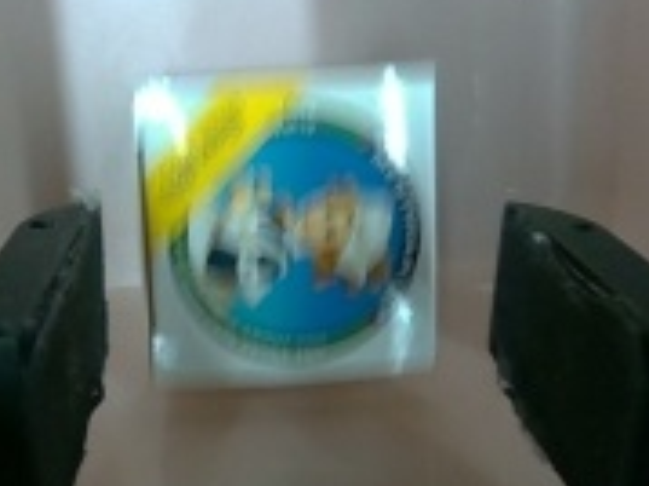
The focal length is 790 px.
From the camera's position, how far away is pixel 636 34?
179 millimetres

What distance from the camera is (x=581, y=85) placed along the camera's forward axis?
0.18 metres

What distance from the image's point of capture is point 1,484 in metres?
0.07

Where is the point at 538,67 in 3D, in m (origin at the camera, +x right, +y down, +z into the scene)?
(0.047, -0.039, 0.179)

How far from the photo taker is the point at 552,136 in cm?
18.4

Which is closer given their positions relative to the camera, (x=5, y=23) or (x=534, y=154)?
(x=5, y=23)

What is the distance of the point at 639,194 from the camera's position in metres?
0.19

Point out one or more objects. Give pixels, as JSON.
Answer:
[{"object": "small square packet", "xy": [288, 223]}]

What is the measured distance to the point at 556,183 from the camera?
0.618 ft

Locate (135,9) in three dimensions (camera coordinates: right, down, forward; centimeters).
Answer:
(-4.1, -5.0, 16.4)

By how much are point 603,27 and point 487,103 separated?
0.03m

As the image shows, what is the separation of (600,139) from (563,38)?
0.03 meters

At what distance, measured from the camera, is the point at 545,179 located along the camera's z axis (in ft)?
0.62

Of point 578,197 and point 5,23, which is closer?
point 5,23

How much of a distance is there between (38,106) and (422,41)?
86 mm

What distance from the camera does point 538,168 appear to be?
0.612 feet
